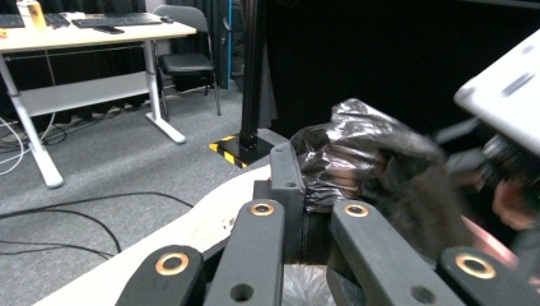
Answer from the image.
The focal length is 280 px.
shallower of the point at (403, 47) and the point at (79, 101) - The point at (403, 47).
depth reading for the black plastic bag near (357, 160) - 0.1 meters.
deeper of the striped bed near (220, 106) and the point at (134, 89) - Not in this picture.
